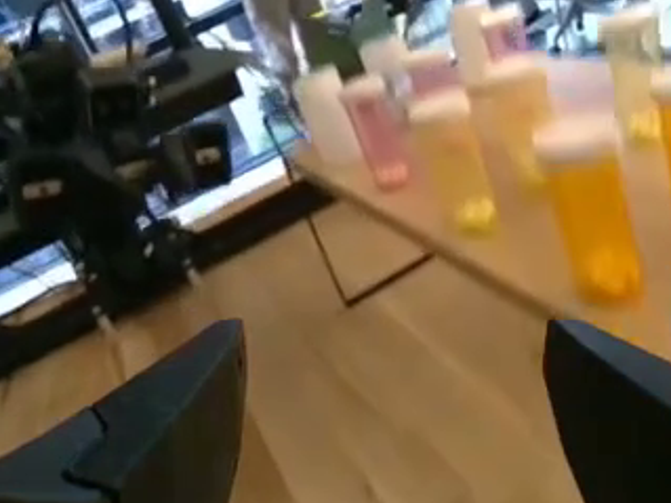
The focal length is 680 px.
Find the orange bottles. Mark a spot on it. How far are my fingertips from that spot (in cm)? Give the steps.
Where the fingertips would meet: pixel (406, 345), depth ≈ 10.9 cm
Orange bottles: pixel (594, 209), depth ≈ 21.8 cm
Forward = object depth − fingertip depth = 21.8 − 10.9 = 10.9 cm
Right of the fingertips ≈ 7.0 cm
Down from the fingertips ≈ -2.5 cm
Total distance = √(forward² + right² + down²) = √(10.9² + 7.0² + (-2.5)²) = 13.2 cm
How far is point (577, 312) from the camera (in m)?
0.239
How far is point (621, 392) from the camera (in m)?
0.082
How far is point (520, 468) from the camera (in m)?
0.381
